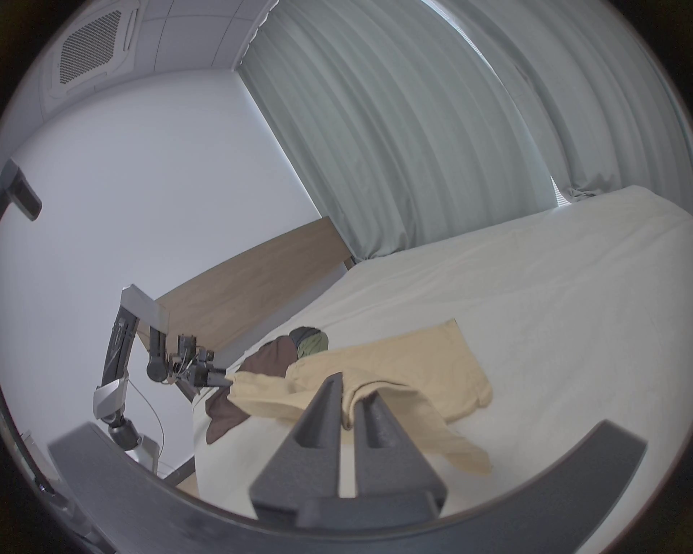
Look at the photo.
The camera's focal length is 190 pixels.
Input: is pixel 244,257 closer than 42 cm to the camera
Write 1 for yes and 0 for no.
Output: 0
Input: Of the two, pixel 382,240 and pixel 261,300, which is closest to the camera?
Output: pixel 261,300
Input: Give me the range from the camera to pixel 488,338. Measure in cm. No need to be exact. Just the number.
Output: 30
Input: Pixel 260,220 is how far from the camera? Measure in cm. No need to be exact. Just the number.
Output: 120
Input: How far from the camera would you say pixel 337,311 is? Measure in cm. No need to be exact. Just the number.
Output: 82
Input: Depth reading at pixel 278,295? Measure in cm. No need to be exact. Just the number.
Output: 111
Input: Distance between pixel 382,240 and pixel 488,338 please
Measure in cm. No need to be exact. Just the number.
Output: 112
Input: Find the real distance, not the image one, between pixel 278,295 and pixel 337,311. Measure in cm. No need to be exact. Just the number.
Output: 48
